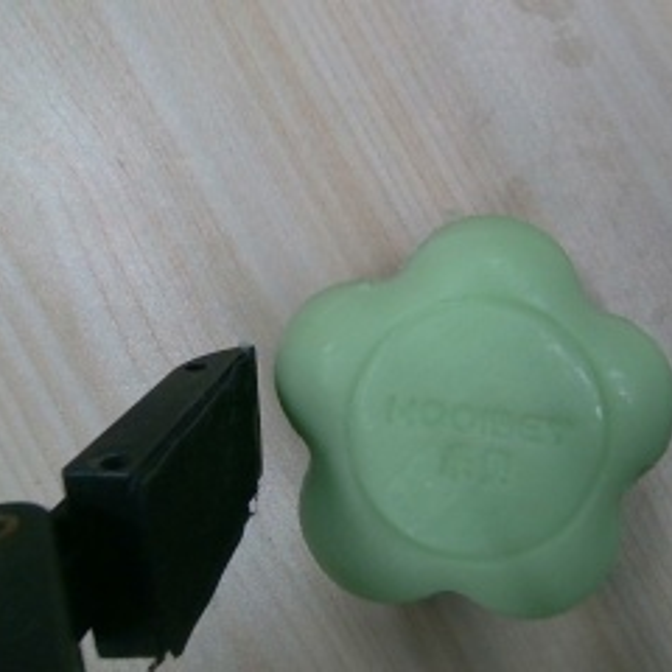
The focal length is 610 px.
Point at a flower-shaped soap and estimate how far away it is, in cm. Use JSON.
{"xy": [477, 415], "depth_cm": 9.0}
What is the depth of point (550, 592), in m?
0.092
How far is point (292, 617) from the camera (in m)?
0.126
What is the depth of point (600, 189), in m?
0.126
